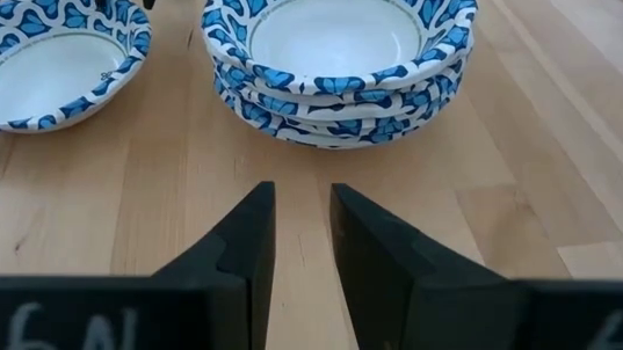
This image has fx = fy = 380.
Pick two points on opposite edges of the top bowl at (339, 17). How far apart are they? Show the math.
Physical size ~ 17.7 cm
Edges: (203, 17), (473, 17)
Apparent size = 473 - 203 = 270 px
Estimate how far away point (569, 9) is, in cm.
39.0
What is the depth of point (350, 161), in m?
0.285
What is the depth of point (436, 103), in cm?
23.8
